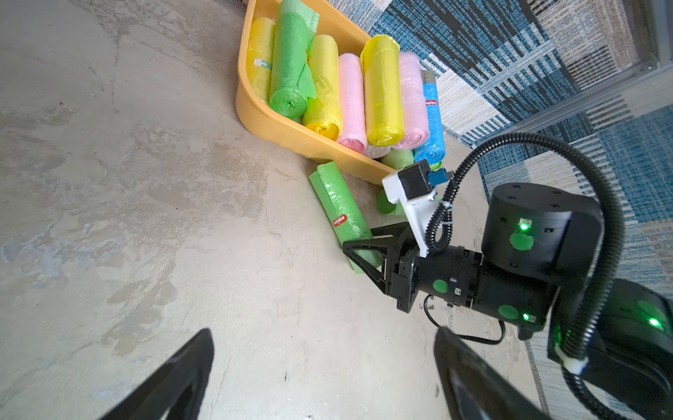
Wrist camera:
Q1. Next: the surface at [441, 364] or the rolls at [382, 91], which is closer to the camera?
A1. the surface at [441, 364]

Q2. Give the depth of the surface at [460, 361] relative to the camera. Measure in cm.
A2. roughly 7.8 centimeters

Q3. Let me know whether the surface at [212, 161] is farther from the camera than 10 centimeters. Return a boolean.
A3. true

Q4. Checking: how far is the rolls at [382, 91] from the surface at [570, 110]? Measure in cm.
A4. roughly 62.8 centimeters

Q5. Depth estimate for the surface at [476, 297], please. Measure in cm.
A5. roughly 22.6 centimeters

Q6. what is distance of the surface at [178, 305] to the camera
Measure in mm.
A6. roughly 214 millimeters

